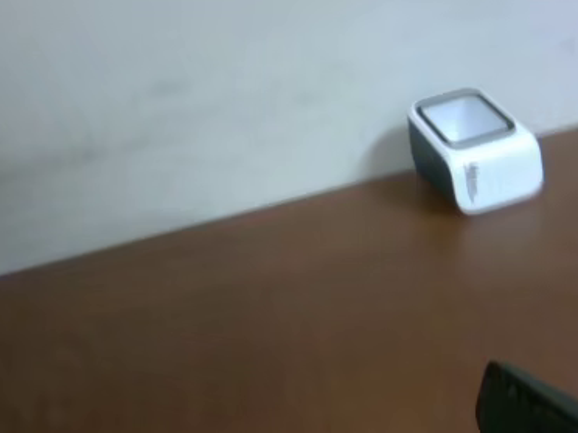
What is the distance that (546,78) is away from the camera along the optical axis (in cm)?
62.3

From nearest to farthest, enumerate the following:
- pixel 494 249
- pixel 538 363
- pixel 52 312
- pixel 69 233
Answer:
pixel 538 363, pixel 494 249, pixel 52 312, pixel 69 233

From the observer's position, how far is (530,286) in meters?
0.411

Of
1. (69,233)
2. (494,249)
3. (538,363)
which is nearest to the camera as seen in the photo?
(538,363)

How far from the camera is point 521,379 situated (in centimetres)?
8.9

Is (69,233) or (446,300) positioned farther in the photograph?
(69,233)

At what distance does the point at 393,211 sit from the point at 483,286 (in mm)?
156

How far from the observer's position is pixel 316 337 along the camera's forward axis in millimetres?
405

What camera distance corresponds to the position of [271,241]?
1.819 ft

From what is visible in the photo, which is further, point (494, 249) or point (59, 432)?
point (494, 249)

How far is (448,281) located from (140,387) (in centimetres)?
26.6

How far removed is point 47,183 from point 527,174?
52.8cm

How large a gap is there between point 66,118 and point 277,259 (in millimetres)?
295

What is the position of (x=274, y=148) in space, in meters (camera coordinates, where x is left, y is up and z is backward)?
(0.019, 0.082, -0.609)

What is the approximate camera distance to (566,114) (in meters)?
0.645

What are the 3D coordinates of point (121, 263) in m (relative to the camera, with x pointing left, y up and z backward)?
(0.198, -0.055, -0.580)

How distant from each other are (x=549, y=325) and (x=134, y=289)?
37.5cm

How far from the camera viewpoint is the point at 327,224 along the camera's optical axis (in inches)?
22.24

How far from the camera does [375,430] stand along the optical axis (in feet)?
1.046

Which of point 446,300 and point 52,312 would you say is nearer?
point 446,300

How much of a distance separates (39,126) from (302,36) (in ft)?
1.044

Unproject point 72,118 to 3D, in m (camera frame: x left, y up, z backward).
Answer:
(0.251, 0.114, -0.560)

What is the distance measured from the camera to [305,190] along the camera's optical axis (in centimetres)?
63.7
